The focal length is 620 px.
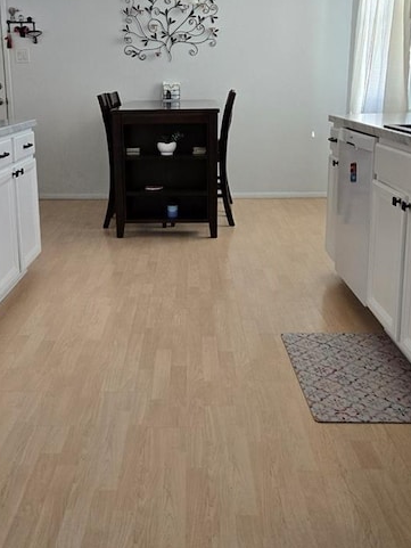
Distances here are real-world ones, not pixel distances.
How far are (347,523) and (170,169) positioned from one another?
3.30 m

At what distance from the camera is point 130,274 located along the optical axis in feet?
11.8

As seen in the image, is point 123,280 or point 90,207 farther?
point 90,207

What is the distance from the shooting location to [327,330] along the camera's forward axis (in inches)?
112

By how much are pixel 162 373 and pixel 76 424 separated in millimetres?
457

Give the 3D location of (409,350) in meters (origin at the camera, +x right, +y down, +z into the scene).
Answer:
(0.72, 0.26, 2.30)

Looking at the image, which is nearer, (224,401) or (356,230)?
(224,401)

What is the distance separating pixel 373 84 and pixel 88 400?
355 cm

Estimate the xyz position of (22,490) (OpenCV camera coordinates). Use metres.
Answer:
(-0.51, 0.60, 1.73)

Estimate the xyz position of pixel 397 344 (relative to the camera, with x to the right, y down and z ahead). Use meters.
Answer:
(0.72, 0.26, 2.43)

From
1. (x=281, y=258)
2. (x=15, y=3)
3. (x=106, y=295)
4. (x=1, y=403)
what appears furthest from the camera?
(x=15, y=3)

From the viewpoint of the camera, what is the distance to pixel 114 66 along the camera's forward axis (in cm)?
535

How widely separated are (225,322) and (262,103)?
124 inches

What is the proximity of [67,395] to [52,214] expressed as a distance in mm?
3085

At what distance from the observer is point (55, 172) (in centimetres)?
560

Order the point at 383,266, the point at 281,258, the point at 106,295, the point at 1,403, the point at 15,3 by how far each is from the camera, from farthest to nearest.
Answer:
the point at 15,3
the point at 281,258
the point at 106,295
the point at 383,266
the point at 1,403

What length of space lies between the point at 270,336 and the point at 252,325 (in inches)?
5.7

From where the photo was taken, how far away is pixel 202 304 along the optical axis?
313 cm

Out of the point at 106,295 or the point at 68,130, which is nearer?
the point at 106,295

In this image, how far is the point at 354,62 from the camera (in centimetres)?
512

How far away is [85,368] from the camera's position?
95.8 inches

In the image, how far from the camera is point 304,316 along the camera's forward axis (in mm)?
3008

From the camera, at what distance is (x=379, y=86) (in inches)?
183
